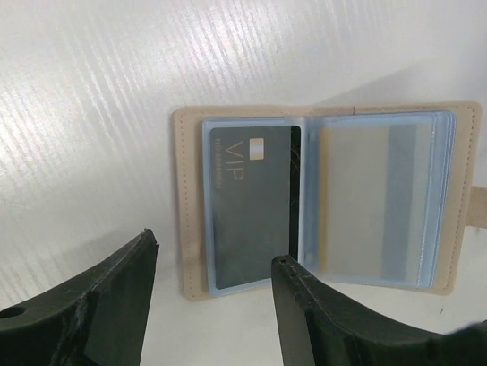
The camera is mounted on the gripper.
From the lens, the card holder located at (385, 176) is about 7.1 inches away.
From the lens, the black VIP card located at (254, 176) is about 7.2 inches away.
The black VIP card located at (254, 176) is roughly 1.9 inches across.
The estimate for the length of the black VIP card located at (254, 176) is 3.3 inches.
